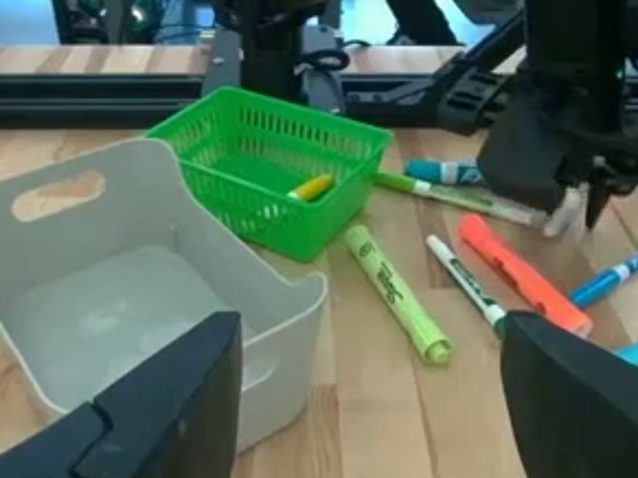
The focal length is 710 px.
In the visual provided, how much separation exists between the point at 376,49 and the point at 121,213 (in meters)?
0.384

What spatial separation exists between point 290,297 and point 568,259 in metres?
0.218

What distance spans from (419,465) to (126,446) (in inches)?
12.17

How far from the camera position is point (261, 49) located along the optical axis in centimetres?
60.0

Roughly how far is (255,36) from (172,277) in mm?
236

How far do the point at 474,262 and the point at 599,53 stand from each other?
0.158 m

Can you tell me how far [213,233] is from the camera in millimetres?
425

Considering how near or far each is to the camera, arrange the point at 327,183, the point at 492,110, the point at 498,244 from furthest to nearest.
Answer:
the point at 492,110 > the point at 327,183 > the point at 498,244

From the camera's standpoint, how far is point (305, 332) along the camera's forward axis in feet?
1.083

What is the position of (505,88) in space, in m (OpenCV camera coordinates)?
(0.167, -0.135, 0.637)

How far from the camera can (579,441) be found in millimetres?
83

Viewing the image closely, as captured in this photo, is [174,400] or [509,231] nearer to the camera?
[174,400]

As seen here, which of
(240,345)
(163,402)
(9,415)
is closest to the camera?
(163,402)

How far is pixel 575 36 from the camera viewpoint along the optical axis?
1.257ft

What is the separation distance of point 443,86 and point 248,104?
17.6 cm

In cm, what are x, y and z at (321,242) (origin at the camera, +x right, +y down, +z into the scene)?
(0.1, 0.2, 47.6)

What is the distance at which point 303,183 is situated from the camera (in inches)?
21.81

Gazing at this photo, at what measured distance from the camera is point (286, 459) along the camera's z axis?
354mm

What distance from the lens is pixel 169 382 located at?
0.263 feet

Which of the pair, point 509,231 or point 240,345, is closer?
point 240,345

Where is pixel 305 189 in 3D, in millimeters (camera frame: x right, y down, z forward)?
(-10, -37, 526)

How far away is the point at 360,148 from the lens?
0.516 metres

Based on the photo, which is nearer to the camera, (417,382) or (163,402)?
(163,402)
